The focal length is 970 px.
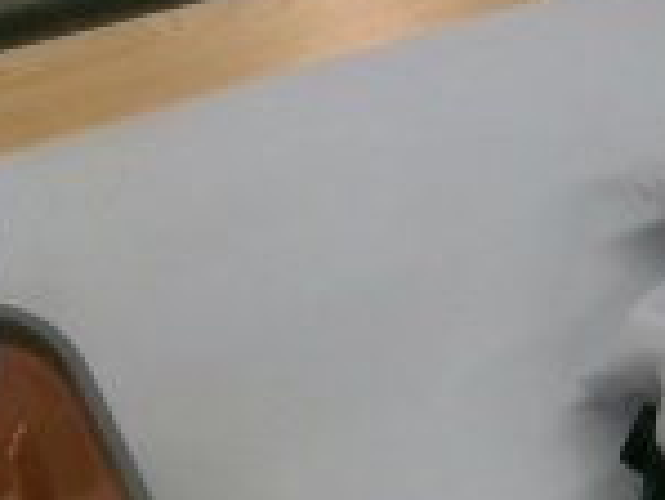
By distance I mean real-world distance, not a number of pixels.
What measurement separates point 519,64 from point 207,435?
0.262 m

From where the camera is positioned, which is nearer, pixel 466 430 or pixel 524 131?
pixel 466 430

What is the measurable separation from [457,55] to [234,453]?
251 millimetres

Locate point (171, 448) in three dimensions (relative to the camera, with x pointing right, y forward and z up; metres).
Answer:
(-0.055, 0.341, -0.067)

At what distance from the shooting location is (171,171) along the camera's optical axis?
42.7cm

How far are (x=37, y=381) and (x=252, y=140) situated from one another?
0.198 meters

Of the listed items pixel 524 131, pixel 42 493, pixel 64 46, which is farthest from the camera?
pixel 64 46

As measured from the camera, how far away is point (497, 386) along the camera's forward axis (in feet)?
1.210

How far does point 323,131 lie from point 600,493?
19.9 centimetres

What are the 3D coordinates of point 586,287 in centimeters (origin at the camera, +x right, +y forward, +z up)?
(10.4, 40.4, -1.5)

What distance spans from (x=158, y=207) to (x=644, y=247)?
20.9 centimetres

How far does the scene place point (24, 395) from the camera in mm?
279

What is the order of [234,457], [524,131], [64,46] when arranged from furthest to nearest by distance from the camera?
[64,46], [524,131], [234,457]

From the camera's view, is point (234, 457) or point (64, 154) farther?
point (64, 154)

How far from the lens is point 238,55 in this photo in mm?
513

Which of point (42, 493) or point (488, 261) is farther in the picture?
point (488, 261)

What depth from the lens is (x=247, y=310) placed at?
382 mm

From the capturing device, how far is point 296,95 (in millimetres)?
466

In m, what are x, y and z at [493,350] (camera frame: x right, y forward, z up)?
(0.062, 0.380, -0.038)

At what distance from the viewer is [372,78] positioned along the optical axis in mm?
480

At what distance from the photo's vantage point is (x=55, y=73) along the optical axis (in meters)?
0.491

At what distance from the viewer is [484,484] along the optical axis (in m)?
0.343

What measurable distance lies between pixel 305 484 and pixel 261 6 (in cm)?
30.2
